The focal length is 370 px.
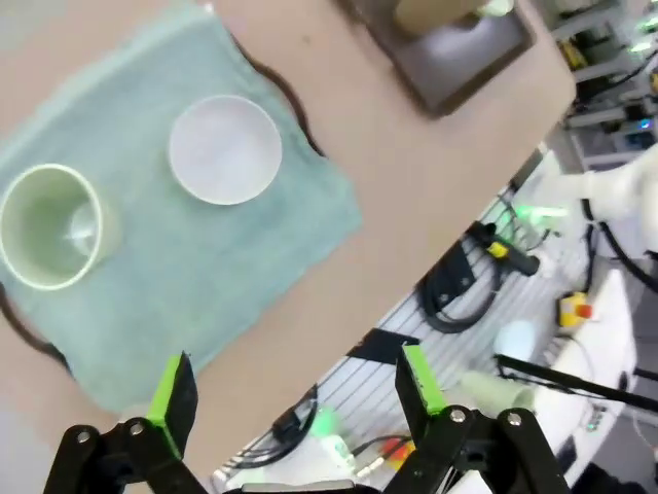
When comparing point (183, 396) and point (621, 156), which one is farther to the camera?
point (621, 156)

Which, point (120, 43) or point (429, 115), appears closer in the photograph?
point (120, 43)

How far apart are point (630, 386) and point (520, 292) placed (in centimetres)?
82.7

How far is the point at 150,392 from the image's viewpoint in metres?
0.375

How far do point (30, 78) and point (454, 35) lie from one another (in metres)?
0.632

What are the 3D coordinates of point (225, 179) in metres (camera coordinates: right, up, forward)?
(-0.110, 0.080, 0.393)

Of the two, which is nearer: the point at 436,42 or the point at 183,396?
the point at 183,396

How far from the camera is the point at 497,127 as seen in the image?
22.43 inches

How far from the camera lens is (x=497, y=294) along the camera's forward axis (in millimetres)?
762

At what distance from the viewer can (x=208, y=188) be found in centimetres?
38.5

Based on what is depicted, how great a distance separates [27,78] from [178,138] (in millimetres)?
232

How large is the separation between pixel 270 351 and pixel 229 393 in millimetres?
74

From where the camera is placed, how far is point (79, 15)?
0.325 meters

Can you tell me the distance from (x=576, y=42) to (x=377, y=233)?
8.671 feet

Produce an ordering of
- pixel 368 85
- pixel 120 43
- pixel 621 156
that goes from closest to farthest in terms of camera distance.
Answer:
pixel 120 43, pixel 368 85, pixel 621 156

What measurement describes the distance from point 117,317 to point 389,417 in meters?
0.538

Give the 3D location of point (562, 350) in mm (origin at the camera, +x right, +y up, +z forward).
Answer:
(623, -257, 825)

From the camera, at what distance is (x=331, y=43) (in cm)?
45.3

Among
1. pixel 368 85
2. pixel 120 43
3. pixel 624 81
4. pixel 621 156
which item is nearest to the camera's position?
pixel 120 43

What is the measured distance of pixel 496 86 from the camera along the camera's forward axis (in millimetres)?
569

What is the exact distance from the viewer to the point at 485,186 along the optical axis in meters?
0.560

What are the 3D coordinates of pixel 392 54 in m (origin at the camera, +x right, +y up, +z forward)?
(0.094, 0.284, 0.477)

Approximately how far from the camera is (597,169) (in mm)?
2116
